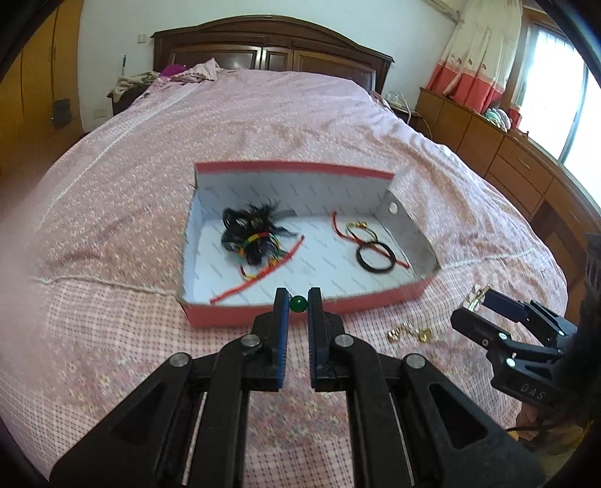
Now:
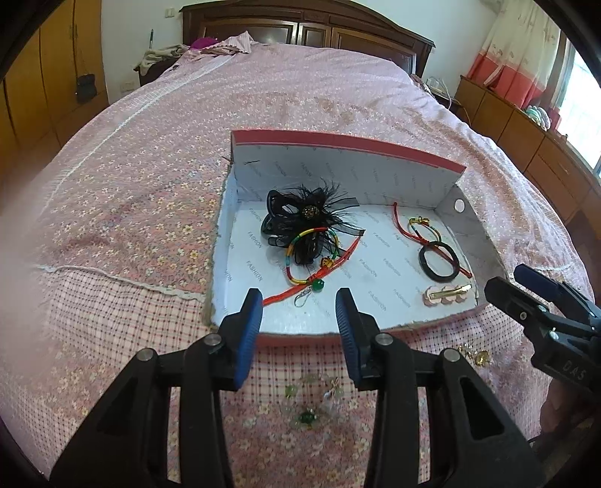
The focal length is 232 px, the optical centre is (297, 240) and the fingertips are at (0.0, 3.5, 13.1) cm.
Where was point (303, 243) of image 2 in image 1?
[253, 248]
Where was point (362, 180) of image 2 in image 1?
[301, 195]
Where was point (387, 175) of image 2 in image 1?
[322, 189]
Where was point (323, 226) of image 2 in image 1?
[266, 233]
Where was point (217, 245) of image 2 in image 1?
[186, 254]
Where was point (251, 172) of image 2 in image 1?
[211, 195]
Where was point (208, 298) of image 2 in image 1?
[180, 293]
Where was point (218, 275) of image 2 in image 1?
[187, 276]
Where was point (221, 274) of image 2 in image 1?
[190, 275]
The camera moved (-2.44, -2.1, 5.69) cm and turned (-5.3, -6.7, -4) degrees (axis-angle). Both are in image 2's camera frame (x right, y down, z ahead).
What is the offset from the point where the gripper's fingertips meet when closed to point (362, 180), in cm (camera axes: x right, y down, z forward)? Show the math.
In image 1: (301, 195)
Lens distortion: too large to triangulate
Estimated depth ≈ 24.4 cm
Right of the camera ≈ 7.2 cm
Down from the camera ≈ -6.6 cm
Offset = (right, down, depth) - fingertips = (7.2, -6.6, 24.4) - (0.0, 3.5, 13.1) = (7.2, -10.1, 11.3) cm
If I closed now, would that point be between the fingertips? no
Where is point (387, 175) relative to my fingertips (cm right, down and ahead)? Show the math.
In image 1: (322, 189)
Lens distortion: too large to triangulate
Estimated depth ≈ 23.9 cm
Right of the camera ≈ 10.1 cm
Down from the camera ≈ -7.3 cm
Offset = (right, down, depth) - fingertips = (10.1, -7.3, 23.9) - (0.0, 3.5, 13.1) = (10.1, -10.8, 10.8) cm
If I closed now, would that point be between the fingertips? no
